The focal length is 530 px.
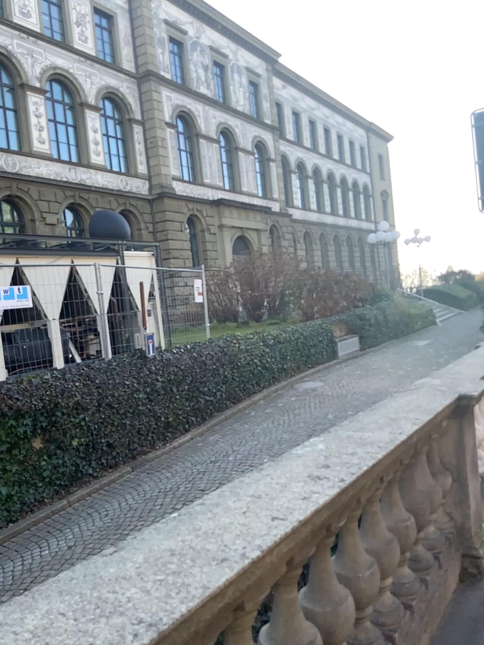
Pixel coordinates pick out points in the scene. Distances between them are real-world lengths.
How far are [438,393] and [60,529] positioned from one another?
2.12 metres

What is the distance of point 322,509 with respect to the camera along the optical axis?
1.38 metres

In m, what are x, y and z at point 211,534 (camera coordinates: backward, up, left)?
(-1.18, -0.49, 0.07)

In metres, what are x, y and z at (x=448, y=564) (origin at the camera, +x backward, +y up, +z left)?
(-2.76, -1.30, -1.08)

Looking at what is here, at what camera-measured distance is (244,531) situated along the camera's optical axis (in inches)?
47.2

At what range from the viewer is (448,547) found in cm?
298

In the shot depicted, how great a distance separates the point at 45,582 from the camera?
1002mm

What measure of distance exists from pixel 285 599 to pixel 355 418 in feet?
3.10

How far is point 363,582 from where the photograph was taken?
1919mm

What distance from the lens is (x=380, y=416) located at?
2344 mm

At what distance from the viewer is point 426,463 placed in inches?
107

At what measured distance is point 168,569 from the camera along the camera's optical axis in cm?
103

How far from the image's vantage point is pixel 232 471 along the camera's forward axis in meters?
1.66

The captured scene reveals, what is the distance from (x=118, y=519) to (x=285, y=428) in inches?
41.8

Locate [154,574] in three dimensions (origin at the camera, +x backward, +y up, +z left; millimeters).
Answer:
(-1014, -496, 167)
